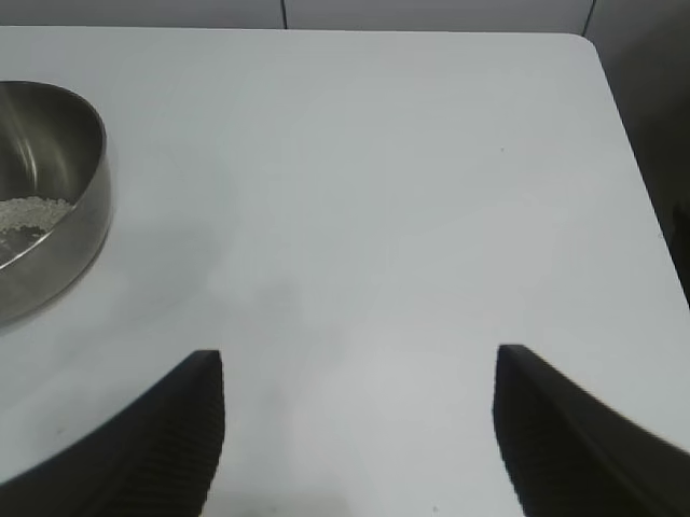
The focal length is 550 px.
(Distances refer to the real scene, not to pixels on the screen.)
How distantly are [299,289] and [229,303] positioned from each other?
5.1 centimetres

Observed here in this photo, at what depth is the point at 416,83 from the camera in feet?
1.84

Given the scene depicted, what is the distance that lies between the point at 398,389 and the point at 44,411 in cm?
22.0

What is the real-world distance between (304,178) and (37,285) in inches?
8.49

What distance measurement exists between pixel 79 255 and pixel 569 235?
0.36 meters

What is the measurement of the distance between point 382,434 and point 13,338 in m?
0.25

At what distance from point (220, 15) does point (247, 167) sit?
10.81 inches

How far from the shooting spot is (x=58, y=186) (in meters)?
0.45

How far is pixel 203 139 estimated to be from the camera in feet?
1.65

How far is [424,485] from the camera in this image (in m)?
0.32

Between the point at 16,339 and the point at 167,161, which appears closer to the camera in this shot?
the point at 16,339

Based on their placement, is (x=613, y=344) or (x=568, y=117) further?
(x=568, y=117)

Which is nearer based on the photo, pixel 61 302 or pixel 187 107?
pixel 61 302

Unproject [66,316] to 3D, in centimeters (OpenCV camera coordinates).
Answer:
(-19.5, 4.8, 38.6)

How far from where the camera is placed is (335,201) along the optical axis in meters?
0.46

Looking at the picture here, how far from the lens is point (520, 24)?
0.67 m

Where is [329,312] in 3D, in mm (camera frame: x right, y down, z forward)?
(-14, 47, 390)

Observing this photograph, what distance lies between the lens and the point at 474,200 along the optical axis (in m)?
0.46

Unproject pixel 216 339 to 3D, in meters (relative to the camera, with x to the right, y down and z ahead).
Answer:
(-0.090, 0.064, 0.378)

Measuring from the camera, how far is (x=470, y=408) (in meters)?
0.35

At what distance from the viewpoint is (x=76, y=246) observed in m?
0.37
